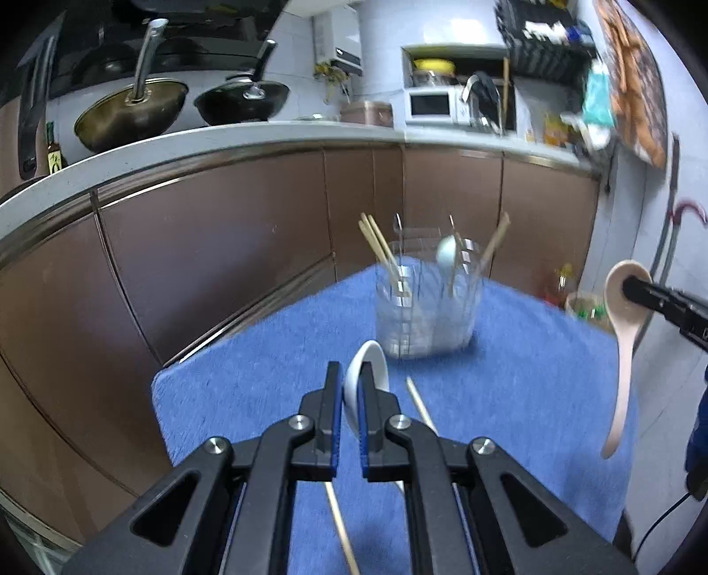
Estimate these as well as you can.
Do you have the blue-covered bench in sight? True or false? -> True
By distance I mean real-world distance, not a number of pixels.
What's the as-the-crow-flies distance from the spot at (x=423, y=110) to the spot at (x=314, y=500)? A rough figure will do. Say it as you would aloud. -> Seventy-two inches
